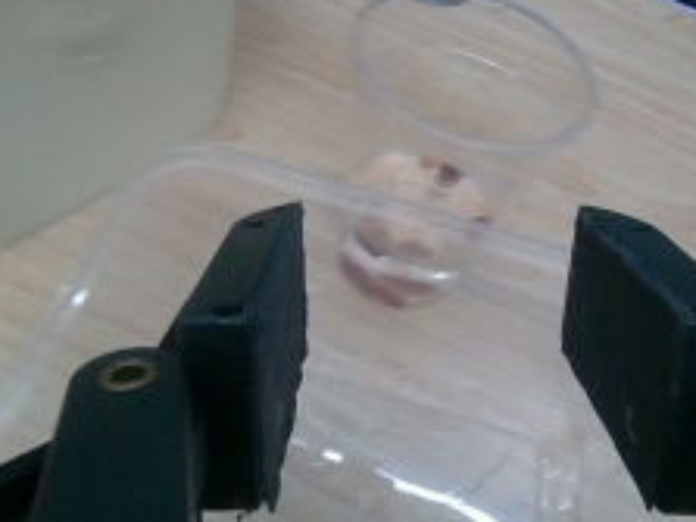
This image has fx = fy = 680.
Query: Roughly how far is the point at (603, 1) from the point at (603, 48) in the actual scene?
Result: 4.8 centimetres.
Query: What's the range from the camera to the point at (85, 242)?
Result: 24.1 centimetres.
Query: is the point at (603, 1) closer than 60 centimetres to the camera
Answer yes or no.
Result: Yes.
